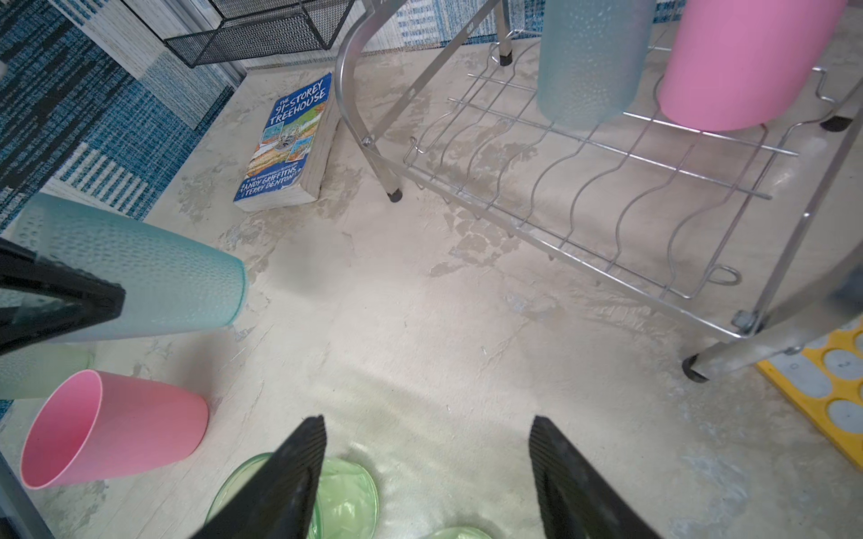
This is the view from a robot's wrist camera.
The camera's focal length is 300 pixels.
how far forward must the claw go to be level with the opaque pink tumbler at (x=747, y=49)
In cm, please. 14.7
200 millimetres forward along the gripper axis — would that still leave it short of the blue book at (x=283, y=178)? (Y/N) Y
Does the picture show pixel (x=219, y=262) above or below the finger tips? above
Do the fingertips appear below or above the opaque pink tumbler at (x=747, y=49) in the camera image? below
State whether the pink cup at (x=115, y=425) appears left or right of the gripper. left
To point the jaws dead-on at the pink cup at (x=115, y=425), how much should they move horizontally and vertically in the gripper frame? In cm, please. left 24.3 / down 12.4
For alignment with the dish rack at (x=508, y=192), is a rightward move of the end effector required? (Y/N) Y
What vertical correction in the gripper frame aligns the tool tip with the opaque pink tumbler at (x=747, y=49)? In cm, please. up 11.4
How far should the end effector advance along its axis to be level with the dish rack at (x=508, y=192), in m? 0.254
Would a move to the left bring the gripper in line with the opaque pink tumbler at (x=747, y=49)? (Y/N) N
